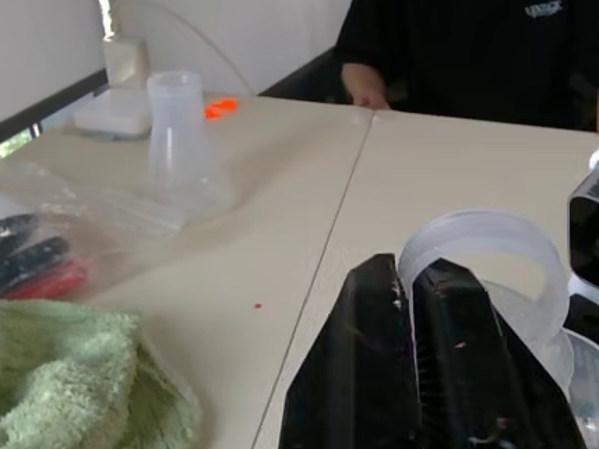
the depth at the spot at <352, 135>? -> 715 millimeters.
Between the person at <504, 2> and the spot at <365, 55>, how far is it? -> 280 millimeters.
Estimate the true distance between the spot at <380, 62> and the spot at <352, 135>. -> 445 millimeters.
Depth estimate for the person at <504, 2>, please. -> 948 millimeters.
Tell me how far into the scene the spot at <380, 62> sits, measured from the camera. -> 1096 millimeters.
